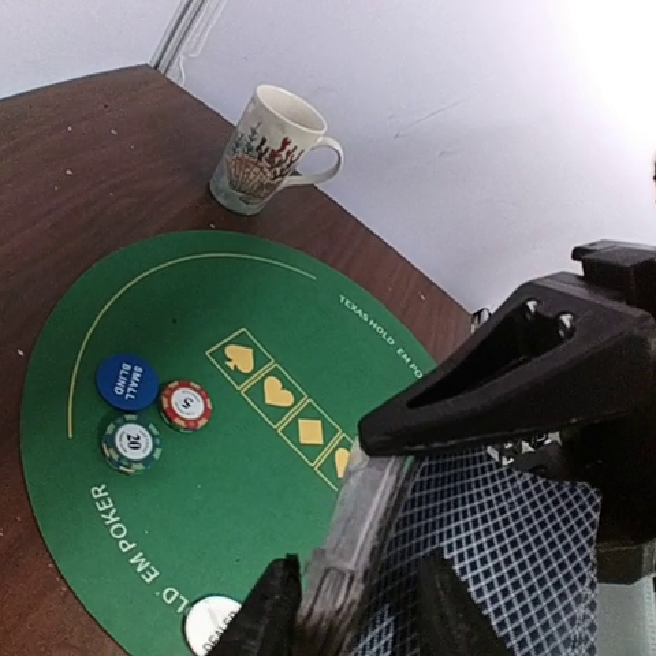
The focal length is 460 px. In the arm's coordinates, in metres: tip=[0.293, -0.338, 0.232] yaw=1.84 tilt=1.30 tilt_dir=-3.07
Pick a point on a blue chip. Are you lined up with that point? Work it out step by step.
Blue chip: pixel (127, 381)
Going straight down, the gripper lands at: (358, 577)
Error right in the image ~ -0.067 m
Error up in the image ~ 0.172 m
Image right, in the arm's axes = (cos(yaw), sin(yaw)) = (cos(1.84), sin(1.84)) = (-0.266, 0.964)
Image up, in the arm's axes = (-sin(yaw), cos(yaw)) = (-0.964, -0.266)
Move = error right * image right + error up * image up = -0.067 * (-0.266, 0.964) + 0.172 * (-0.964, -0.266) = (-0.148, -0.110) m
Goal = tip + move = (0.293, -0.338) + (-0.148, -0.110) = (0.145, -0.448) m
Distance to move = sqrt((-0.148)**2 + (-0.110)**2) = 0.184 m
Lined up (within 0.02 m)? 0.184 >= 0.02, so no
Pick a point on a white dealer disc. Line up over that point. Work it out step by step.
White dealer disc: pixel (212, 614)
Going straight down, the gripper lands at: (358, 577)
Error right in the image ~ 0.034 m (as if seen from straight overhead; perspective puts the point's pixel left of the landing spot)
Error up in the image ~ 0.029 m (as if seen from straight overhead; perspective puts the point's pixel below the landing spot)
Image right, in the arm's axes = (cos(yaw), sin(yaw)) = (cos(1.84), sin(1.84)) = (-0.266, 0.964)
Image up, in the arm's axes = (-sin(yaw), cos(yaw)) = (-0.964, -0.266)
Move = error right * image right + error up * image up = 0.034 * (-0.266, 0.964) + 0.029 * (-0.964, -0.266) = (-0.037, 0.025) m
Goal = tip + move = (0.293, -0.338) + (-0.037, 0.025) = (0.256, -0.313) m
Distance to move = sqrt((-0.037)**2 + 0.025**2) = 0.045 m
Lined up before moving (within 0.02 m)? 0.045 >= 0.02, so no
